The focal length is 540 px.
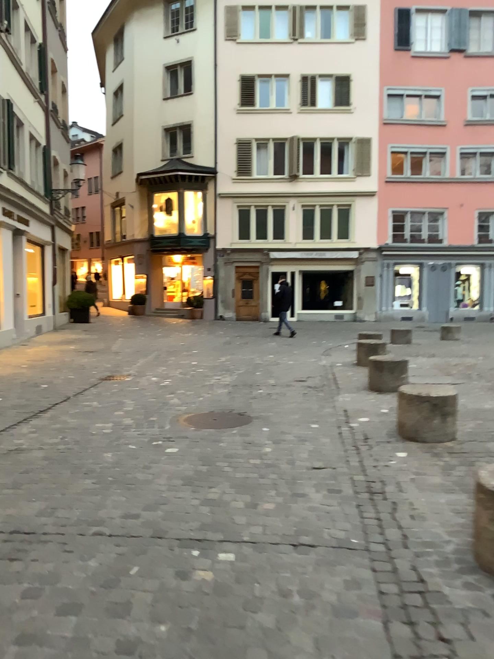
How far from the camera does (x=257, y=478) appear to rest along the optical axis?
370cm

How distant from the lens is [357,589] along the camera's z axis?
236 centimetres

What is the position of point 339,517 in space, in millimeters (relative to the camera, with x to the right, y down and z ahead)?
(534, 1111, 3094)

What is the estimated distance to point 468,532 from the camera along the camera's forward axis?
2.86 meters

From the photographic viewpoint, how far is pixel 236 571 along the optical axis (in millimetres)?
2486

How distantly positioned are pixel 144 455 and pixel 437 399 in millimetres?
2525

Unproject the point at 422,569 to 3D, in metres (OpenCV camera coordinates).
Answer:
(0.82, 1.15, 2.53)

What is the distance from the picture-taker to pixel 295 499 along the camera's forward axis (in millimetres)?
3346

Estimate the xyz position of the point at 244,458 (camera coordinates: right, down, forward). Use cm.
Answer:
(-1, 104, 415)

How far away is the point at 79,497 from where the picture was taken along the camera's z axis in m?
3.35

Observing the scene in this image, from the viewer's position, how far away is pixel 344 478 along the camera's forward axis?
3713 mm

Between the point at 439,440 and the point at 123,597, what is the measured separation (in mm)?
3132

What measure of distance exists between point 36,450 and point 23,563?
6.21ft

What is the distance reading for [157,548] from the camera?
2691mm

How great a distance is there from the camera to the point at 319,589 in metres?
2.36
